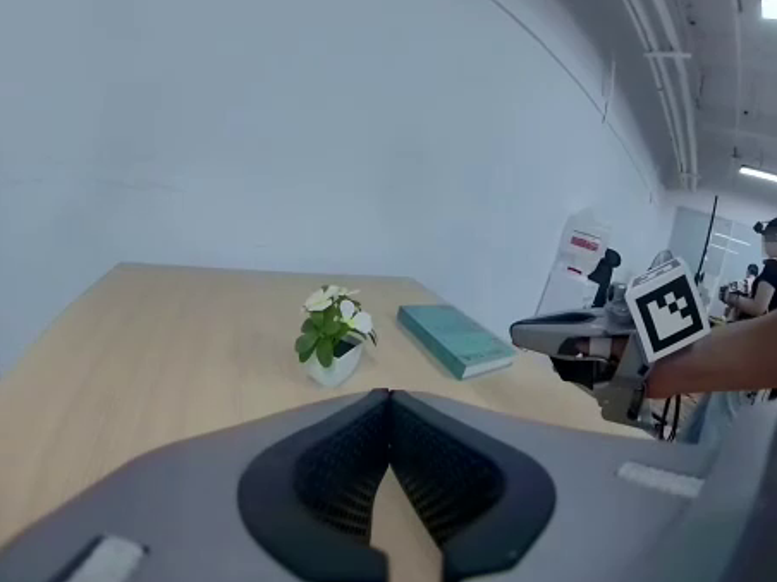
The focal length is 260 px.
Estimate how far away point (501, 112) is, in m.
1.034
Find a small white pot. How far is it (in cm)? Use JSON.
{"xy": [337, 373], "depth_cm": 35.7}
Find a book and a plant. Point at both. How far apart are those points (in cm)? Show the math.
Book: at (456, 340), depth ≈ 51.0 cm
Plant: at (337, 318), depth ≈ 34.0 cm
Offset in the image plane ≈ 22.2 cm
Depth offset = 51.0 - 34.0 = 17.0 cm
Straight-line distance = √(offset in the image plane² + depth offset²) = √(22.2² + 17.0²) = 28.0 cm
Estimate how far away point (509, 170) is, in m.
1.163
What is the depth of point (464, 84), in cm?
90.9
